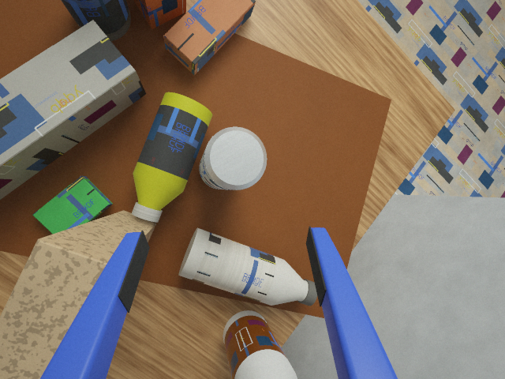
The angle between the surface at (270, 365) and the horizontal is 60 deg.
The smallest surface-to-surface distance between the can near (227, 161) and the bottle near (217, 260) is 5.1 centimetres.
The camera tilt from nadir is 13 deg.
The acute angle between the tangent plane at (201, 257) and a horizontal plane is 7 deg.
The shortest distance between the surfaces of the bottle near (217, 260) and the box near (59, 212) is 10.1 centimetres.
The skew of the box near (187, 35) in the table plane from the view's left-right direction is 49 deg.
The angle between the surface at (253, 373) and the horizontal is 60 deg.
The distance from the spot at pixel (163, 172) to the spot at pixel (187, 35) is 16.3 centimetres.
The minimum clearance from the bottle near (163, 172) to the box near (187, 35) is 4.6 centimetres.
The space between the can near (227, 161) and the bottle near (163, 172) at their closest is 0.6 centimetres.
